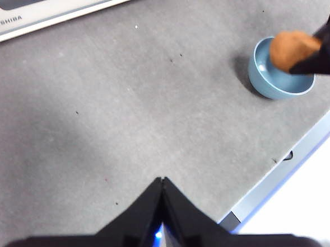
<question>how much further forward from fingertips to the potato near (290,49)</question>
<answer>25.7 cm</answer>
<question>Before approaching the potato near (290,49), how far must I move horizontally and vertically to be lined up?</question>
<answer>right by 17.2 cm, up by 5.8 cm</answer>
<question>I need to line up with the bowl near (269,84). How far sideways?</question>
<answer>right by 18.1 cm</answer>
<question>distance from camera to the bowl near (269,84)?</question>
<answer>43.0 cm</answer>
